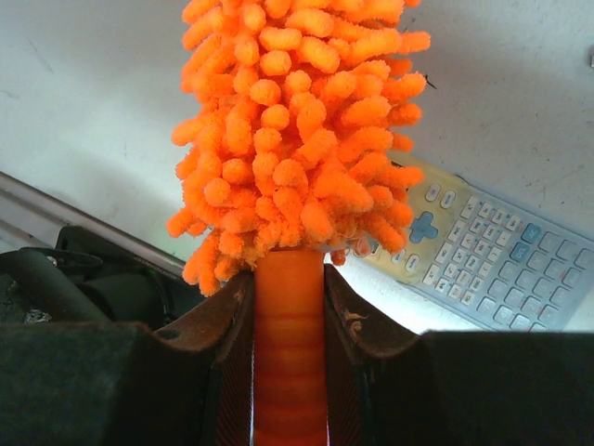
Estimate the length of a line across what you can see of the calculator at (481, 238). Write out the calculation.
Real span ≈ 7.6 cm
Endpoints: (448, 309), (501, 199)
Apparent span = √((501 − 448)² + (309 − 199)²) = 122 px
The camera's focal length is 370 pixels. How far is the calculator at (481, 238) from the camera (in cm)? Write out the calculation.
Depth = focal length × real span ÷ apparent span = 370 × 7.6 ÷ 122 = 23.0 cm
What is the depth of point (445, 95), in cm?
24.3
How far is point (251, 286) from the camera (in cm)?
11.5
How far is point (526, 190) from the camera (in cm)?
23.3
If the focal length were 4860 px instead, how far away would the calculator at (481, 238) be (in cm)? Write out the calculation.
Depth = focal length × real span ÷ apparent span = 4860 × 7.6 ÷ 122 = 302.8 cm
